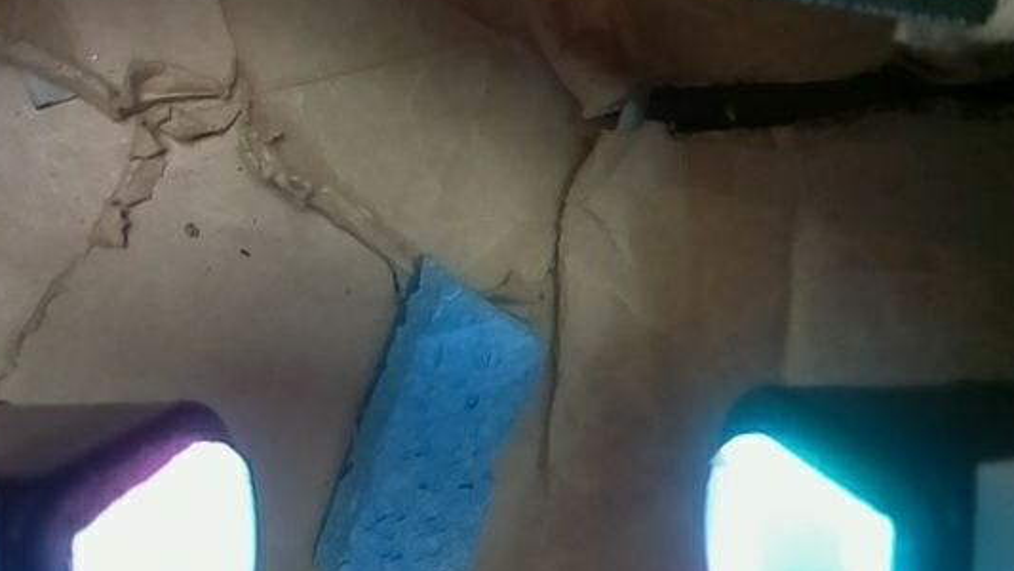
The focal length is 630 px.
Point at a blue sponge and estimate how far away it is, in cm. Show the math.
Location: (463, 362)
Endpoints: (357, 432), (492, 480)
Size in pixels = √((492 − 357)² + (480 − 432)²) = 143 px
Physical size ≈ 2.9 cm
Depth = focal length × physical size ÷ size in pixels = 630 × 2.9 ÷ 143 = 12.8 cm
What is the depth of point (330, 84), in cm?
13.3
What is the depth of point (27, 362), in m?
0.11
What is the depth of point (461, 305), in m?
0.12
